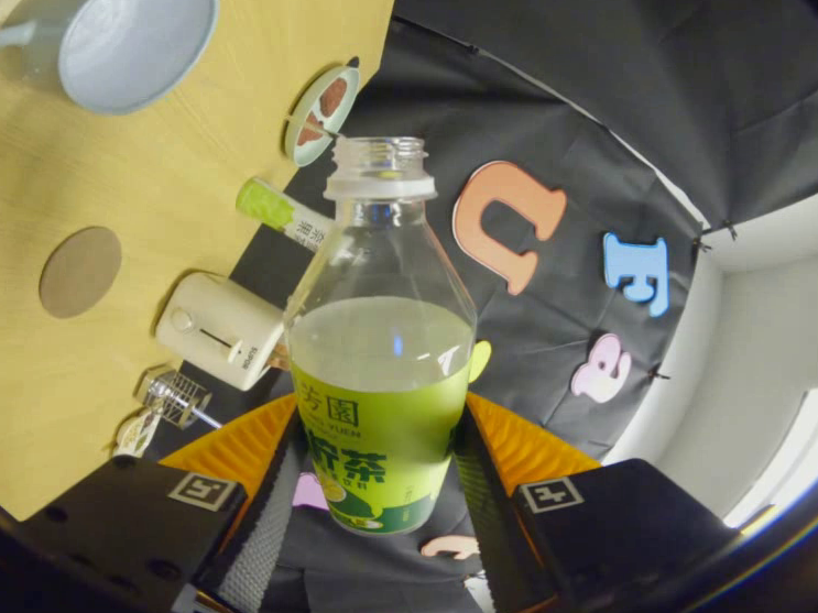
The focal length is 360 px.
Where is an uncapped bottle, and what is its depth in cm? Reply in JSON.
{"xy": [379, 347], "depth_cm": 9.3}
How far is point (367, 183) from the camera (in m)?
0.097
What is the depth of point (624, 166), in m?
0.873
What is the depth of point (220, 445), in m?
0.093
